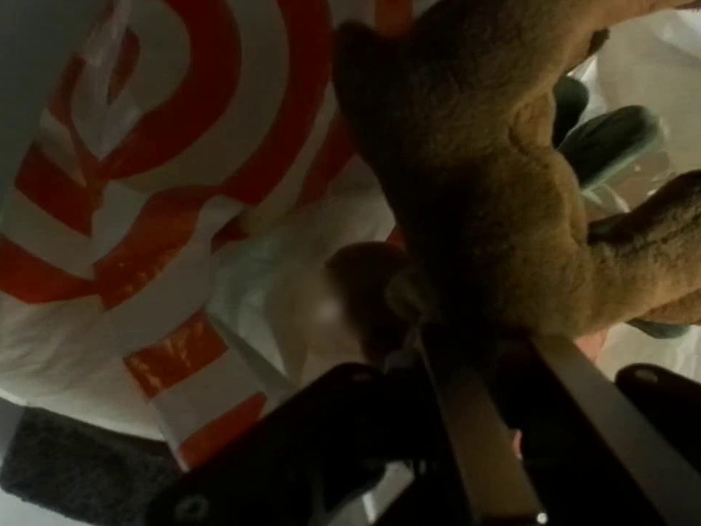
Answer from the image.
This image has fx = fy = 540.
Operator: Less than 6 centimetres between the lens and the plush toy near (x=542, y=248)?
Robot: No
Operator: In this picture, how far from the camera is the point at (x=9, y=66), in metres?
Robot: That's 0.298 metres.
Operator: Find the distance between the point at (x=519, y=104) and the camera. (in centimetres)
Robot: It's roughly 11.7 centimetres from the lens.
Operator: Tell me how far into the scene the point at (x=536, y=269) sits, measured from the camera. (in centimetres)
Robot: Estimated at 12.1 centimetres.
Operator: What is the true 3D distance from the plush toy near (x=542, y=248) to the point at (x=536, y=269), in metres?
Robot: Roughly 0.005 metres.
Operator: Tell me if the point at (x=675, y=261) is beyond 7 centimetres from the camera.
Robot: Yes
